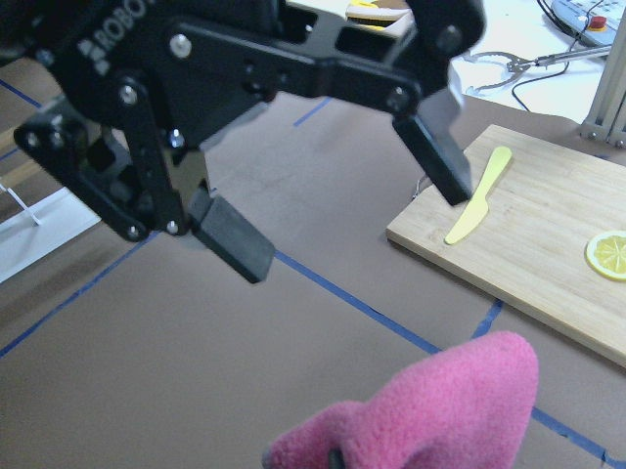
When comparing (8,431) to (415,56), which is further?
(8,431)

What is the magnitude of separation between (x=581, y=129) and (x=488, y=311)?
30.8cm

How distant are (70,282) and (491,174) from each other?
53.4 cm

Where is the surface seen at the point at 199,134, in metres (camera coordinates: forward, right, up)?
(0.143, -0.037, 0.031)

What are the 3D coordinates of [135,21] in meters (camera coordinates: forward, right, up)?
(0.126, -0.050, 0.059)

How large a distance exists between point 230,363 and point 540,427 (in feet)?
0.93

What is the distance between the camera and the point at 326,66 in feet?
0.40

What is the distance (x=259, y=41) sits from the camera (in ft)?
0.40

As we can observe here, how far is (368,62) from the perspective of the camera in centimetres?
12.6

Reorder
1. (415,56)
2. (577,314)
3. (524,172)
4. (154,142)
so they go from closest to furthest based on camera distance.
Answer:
(415,56), (154,142), (577,314), (524,172)

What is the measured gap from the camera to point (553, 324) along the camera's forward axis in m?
0.42

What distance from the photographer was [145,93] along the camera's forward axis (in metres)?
0.13

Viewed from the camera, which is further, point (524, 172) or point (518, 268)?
point (524, 172)

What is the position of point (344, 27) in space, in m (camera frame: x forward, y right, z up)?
(0.134, 0.009, 0.061)

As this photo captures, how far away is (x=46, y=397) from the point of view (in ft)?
1.50

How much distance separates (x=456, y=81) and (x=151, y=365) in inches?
16.94

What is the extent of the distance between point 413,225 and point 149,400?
1.090 ft

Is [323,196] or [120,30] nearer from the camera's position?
[120,30]

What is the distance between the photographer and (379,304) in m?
0.47

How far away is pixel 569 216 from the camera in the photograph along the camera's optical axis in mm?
492

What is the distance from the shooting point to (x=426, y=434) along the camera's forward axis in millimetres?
161

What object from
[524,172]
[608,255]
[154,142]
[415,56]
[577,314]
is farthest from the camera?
[524,172]

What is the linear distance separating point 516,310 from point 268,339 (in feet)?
0.82
